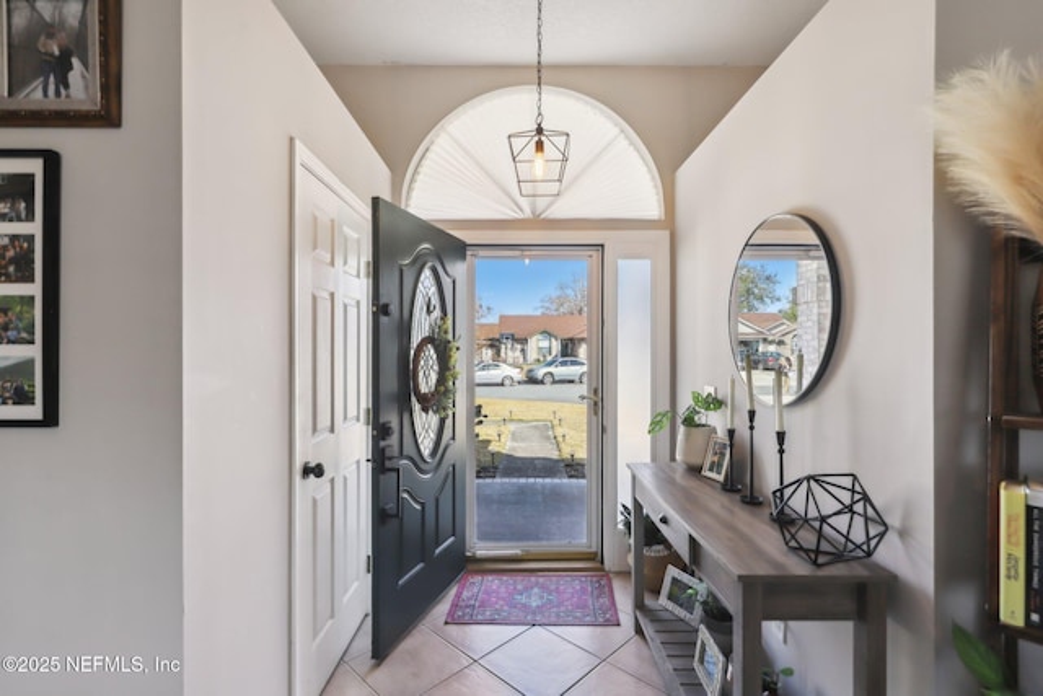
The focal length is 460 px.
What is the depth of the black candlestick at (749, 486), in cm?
172.9
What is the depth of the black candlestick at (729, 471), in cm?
189.6
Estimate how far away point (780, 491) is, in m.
1.563
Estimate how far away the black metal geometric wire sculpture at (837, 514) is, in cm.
132.6
